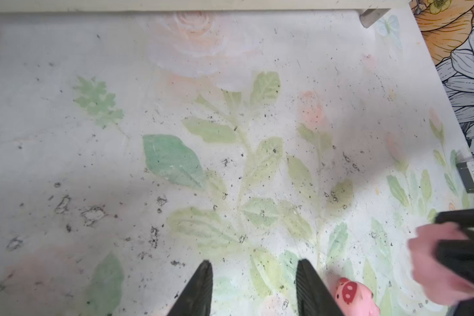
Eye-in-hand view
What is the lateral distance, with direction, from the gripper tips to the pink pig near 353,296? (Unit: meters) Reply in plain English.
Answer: Measured left/right from the fingertips, the pink pig near 353,296 sits 0.082 meters right.
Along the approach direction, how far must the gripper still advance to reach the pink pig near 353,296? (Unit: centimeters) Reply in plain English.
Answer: The gripper's remaining advance to be level with the pink pig near 353,296 is 4.8 centimeters.
